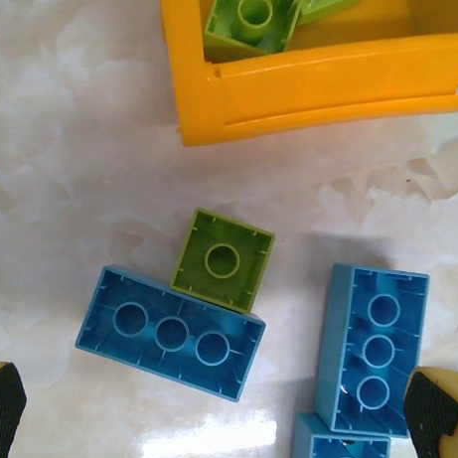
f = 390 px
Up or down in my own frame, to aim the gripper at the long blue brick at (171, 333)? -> down
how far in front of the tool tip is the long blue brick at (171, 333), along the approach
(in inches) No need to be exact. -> 2 in
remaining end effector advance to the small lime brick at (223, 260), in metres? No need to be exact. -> 0.06 m
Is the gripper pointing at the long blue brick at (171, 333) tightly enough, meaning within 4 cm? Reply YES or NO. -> YES
